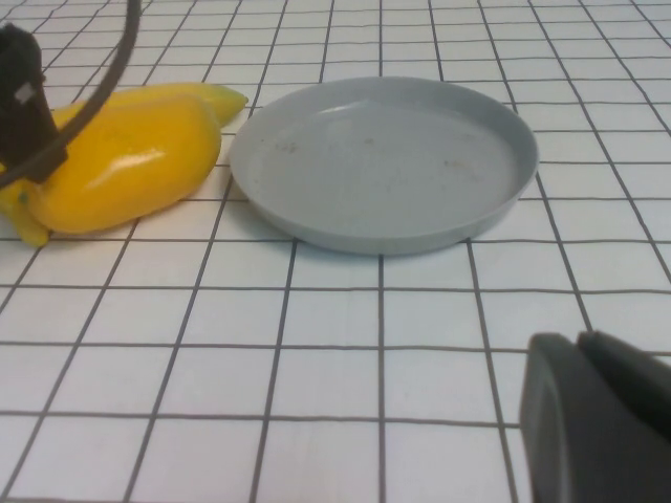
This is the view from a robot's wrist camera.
Q1. Nearer to camera: point (196, 72), or the grey plate near (383, 241)?
A1. the grey plate near (383, 241)

Q2. Could you estimate how far the bench near (316, 367) is from the camera? (in cm)
A2. 29.5 cm

Q3. I want to know how far point (491, 479) is from the camera. (in cm)
A3. 24.8 cm

Q4. Estimate, in the real 3D scene, the distance from the grey plate near (383, 241) to the bench near (316, 367). (in cm)
A4. 8.2 cm

Q5. Which is nearer in depth, point (90, 85) or point (109, 377)?
A5. point (109, 377)

Q6. Give the depth of point (219, 267) relative to the camera. (in cm)
A6. 35.3 cm

Q7. Find the depth of point (92, 77). (in cm)
A7. 55.9 cm

Q8. distance from point (402, 271) to point (219, 267)? (in cm)
A8. 10.1 cm

